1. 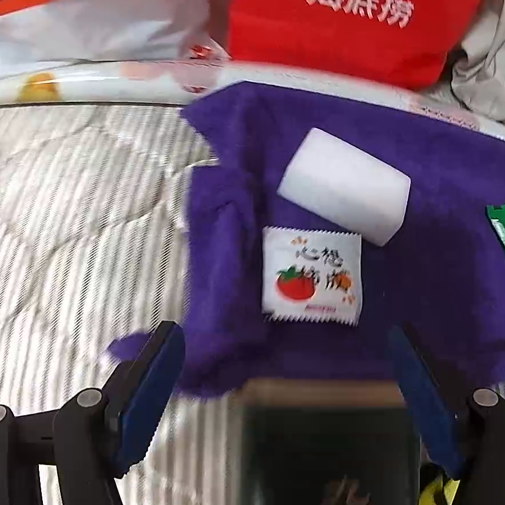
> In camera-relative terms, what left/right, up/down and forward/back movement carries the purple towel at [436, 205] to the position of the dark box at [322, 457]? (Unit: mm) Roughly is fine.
left 110 millimetres, down 111 millimetres, back 156 millimetres
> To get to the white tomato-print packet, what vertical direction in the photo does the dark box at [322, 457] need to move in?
up
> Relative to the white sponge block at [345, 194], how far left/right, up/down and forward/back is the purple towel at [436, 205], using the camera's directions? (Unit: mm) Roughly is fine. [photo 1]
right 87 millimetres, down 1 millimetre, forward 54 millimetres
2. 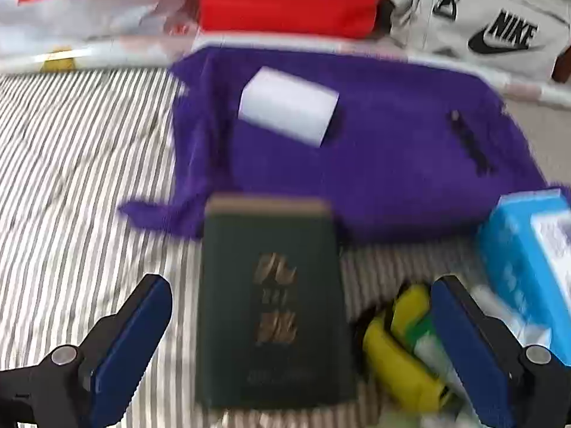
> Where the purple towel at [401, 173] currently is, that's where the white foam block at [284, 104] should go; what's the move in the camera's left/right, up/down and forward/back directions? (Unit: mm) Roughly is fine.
right 106 millimetres, down 61 millimetres, forward 13 millimetres
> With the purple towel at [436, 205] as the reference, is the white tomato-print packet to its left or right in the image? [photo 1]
left
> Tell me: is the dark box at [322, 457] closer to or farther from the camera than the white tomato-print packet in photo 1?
closer
